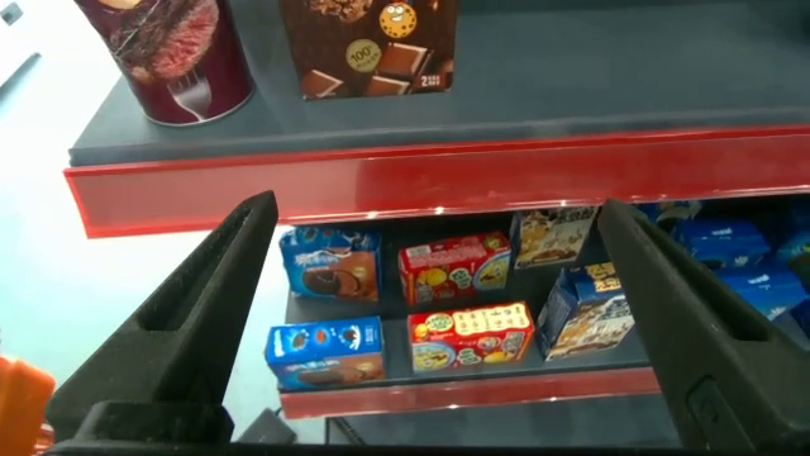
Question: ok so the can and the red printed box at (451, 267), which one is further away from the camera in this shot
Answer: red printed box

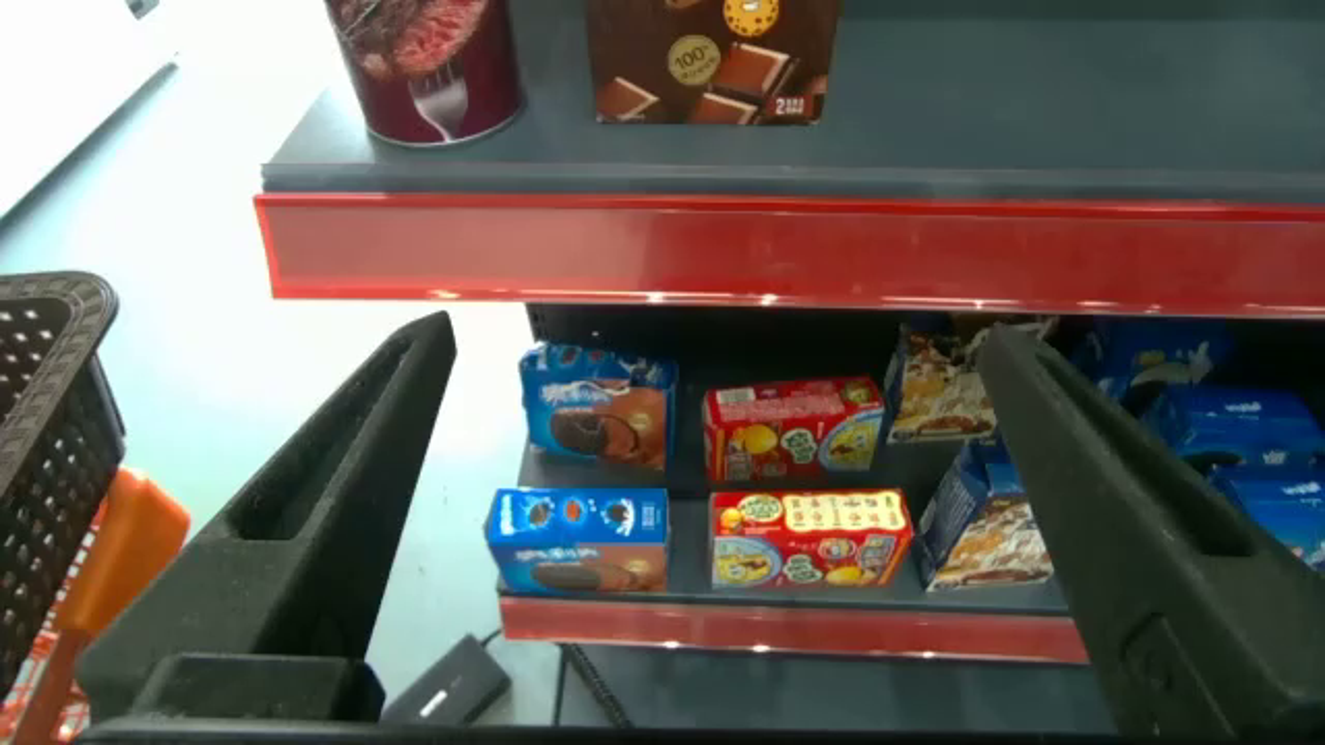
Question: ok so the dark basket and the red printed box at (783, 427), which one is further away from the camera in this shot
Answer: red printed box

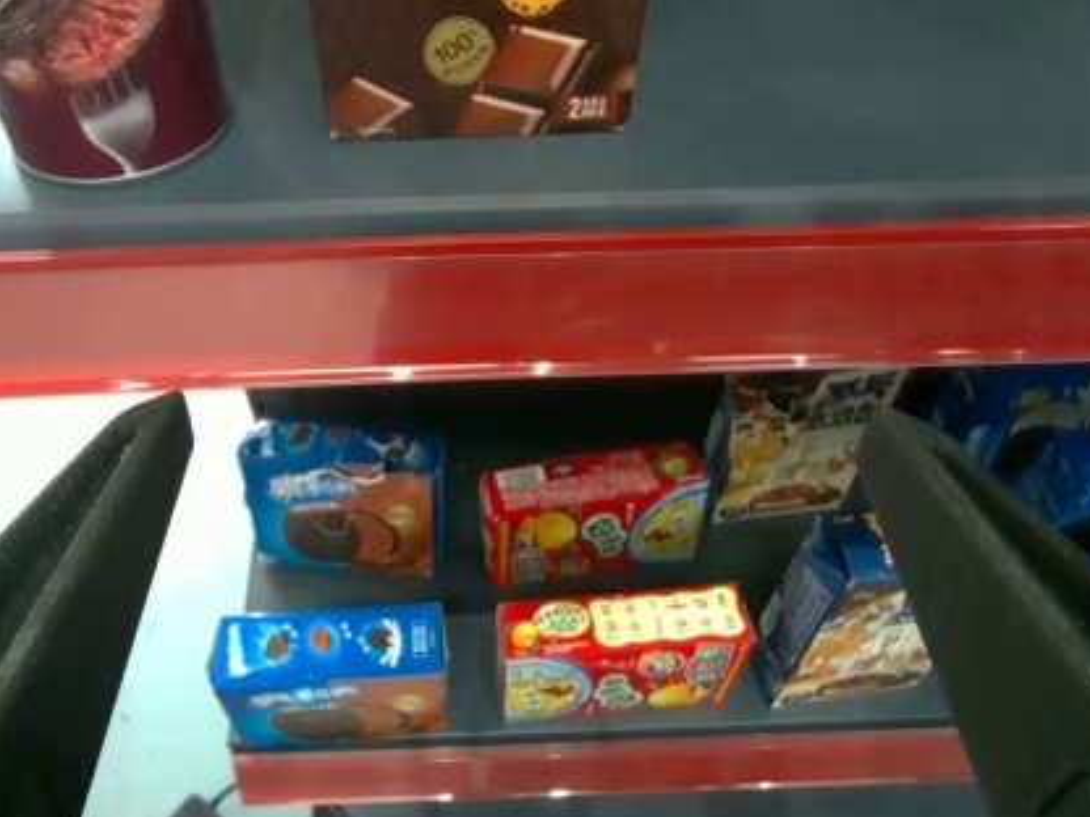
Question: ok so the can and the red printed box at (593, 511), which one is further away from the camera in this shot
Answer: red printed box

